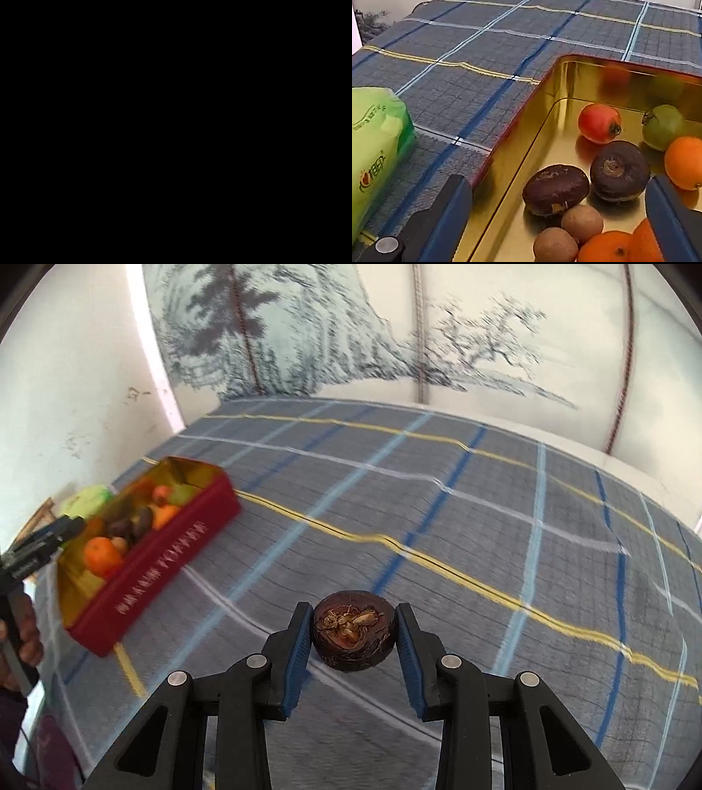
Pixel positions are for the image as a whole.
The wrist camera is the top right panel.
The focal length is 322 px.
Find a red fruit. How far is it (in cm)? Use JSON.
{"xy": [599, 124], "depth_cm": 24.0}
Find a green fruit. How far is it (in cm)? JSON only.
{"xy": [663, 126], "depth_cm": 23.3}
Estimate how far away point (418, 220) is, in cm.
7.8
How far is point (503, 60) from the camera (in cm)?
36.9
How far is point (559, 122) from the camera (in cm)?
27.5
